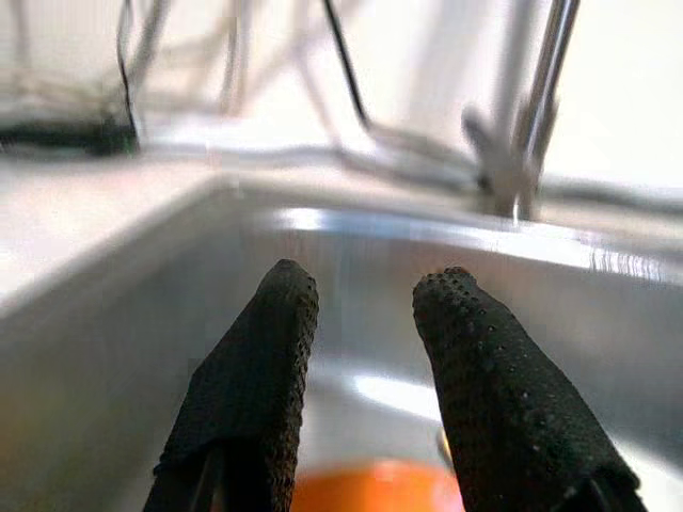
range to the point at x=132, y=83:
45.0 cm
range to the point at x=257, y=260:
34.5 cm
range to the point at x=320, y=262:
35.7 cm
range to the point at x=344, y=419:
37.5 cm
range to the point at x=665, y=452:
31.3 cm
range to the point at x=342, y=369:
38.9 cm
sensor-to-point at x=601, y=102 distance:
35.4 cm
